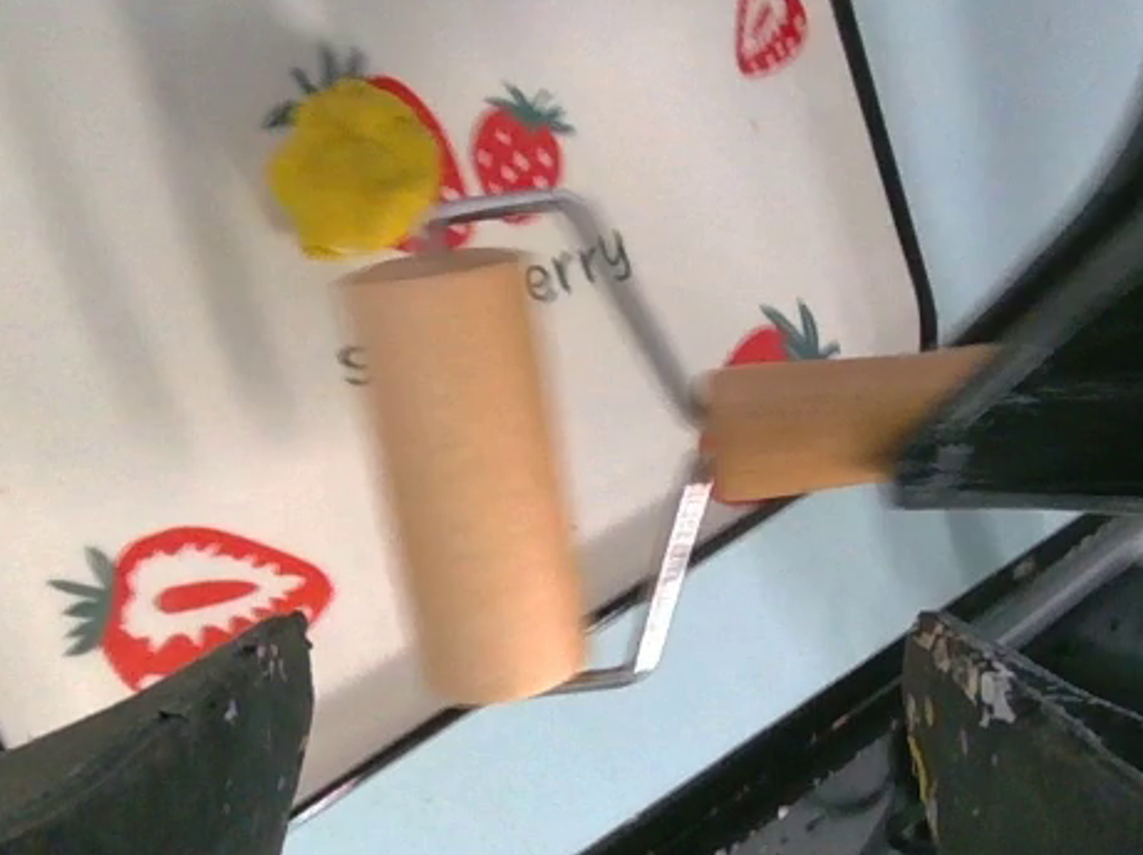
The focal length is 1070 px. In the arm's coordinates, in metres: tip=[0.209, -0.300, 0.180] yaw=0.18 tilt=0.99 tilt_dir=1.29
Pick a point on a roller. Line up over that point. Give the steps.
Roller: pixel (462, 474)
Where the gripper would land: (259, 566)
Offset right in the image ~ 0.014 m
Offset up in the image ~ 0.024 m
Image right, in the arm's axes = (cos(yaw), sin(yaw)) = (cos(0.18), sin(0.18)) = (0.984, 0.179)
Image up, in the arm's axes = (-sin(yaw), cos(yaw)) = (-0.179, 0.984)
Move = offset right * image right + offset up * image up = 0.014 * (0.984, 0.179) + 0.024 * (-0.179, 0.984) = (0.009, 0.026) m
Goal = tip + move = (0.209, -0.300) + (0.009, 0.026) = (0.218, -0.274) m
Length of the move = sqrt(0.009**2 + 0.026**2) = 0.028 m
Lined up before moving (within 0.02 m)? 0.028 >= 0.02, so no
